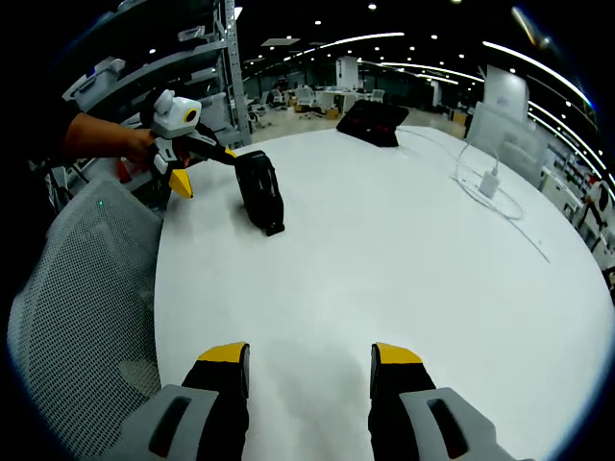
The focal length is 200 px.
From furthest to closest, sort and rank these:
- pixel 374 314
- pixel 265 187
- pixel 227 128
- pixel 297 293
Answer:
pixel 227 128
pixel 265 187
pixel 297 293
pixel 374 314

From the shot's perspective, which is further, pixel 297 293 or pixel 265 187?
pixel 265 187

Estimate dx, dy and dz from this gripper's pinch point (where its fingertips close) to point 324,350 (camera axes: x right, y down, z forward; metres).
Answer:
(0.008, 0.023, 0.021)

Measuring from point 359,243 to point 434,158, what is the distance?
1.258 feet

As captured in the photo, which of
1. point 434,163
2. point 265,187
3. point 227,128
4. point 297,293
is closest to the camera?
point 297,293

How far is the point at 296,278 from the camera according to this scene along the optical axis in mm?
199

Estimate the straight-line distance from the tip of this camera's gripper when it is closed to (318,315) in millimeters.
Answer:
44

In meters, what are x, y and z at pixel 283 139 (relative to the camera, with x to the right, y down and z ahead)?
(-0.075, -0.305, 0.536)

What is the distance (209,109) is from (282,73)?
4.485m

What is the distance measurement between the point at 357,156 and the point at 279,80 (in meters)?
5.336

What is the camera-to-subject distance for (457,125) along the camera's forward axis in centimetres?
327.3

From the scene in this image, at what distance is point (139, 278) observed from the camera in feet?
0.674

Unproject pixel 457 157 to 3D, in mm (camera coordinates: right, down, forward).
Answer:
(427, -249, 433)

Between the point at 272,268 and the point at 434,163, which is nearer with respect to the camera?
the point at 272,268

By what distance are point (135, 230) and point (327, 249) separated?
0.301m

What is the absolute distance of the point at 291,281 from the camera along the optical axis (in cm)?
19.6

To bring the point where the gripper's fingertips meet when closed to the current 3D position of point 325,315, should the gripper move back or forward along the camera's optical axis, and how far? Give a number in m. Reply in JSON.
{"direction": "forward", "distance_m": 0.043}

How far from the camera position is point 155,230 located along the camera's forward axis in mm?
285

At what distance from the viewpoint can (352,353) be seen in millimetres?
143

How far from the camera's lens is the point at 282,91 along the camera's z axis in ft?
12.646

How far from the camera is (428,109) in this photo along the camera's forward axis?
377.4 centimetres

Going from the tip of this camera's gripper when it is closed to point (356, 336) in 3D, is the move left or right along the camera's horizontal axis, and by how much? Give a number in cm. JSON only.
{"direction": "right", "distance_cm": 3.5}

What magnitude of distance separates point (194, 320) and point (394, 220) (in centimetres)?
26.2

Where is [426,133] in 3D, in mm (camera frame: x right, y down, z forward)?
(445, -425, 600)

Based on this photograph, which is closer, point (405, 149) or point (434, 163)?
point (434, 163)

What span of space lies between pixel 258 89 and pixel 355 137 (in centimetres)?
521.9

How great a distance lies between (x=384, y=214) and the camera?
26.1cm
